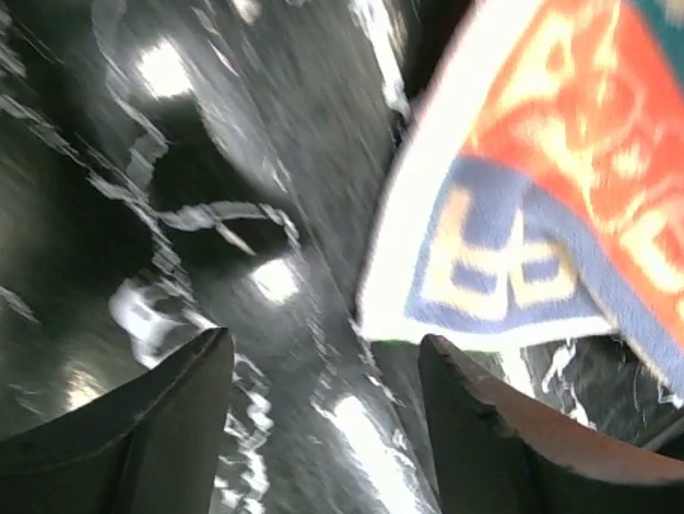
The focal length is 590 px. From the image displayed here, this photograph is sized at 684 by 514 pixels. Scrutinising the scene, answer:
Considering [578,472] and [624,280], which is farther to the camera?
[624,280]

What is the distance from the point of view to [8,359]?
0.16 meters

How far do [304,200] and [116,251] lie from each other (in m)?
0.06

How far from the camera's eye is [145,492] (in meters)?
0.09

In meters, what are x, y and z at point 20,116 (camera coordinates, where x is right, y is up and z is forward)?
(-0.078, 0.034, 0.141)

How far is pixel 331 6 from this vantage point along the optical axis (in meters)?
0.16

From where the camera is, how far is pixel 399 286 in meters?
0.20

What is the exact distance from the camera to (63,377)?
16.5 centimetres

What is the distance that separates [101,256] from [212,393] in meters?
0.06

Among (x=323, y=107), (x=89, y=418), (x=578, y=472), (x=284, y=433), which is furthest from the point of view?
(x=284, y=433)

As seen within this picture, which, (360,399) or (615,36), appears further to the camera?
(360,399)

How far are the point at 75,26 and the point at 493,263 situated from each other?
5.81 inches

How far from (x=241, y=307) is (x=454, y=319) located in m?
0.08

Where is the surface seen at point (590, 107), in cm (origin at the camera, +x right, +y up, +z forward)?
(7.9, 4.8, 19.0)

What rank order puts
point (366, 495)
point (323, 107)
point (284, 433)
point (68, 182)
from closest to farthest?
point (68, 182) → point (323, 107) → point (284, 433) → point (366, 495)

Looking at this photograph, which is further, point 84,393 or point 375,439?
point 375,439

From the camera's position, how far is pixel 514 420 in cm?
8.9

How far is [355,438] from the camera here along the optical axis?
0.711 ft

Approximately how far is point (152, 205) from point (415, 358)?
11.0cm

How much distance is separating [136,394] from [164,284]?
0.08 m

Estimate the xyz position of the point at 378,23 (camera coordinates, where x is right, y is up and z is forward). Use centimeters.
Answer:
(1.0, 6.7, 17.1)

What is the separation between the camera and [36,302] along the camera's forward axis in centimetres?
15.6

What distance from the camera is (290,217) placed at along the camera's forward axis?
0.18 m
